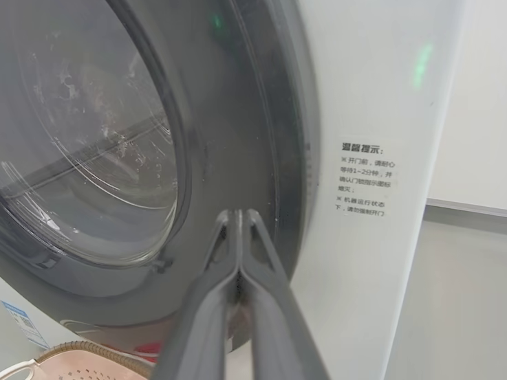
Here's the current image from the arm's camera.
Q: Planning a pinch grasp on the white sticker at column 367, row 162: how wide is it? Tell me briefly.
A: Something like 3.4 cm.
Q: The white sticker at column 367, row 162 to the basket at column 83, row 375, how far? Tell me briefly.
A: Looks like 49.2 cm.
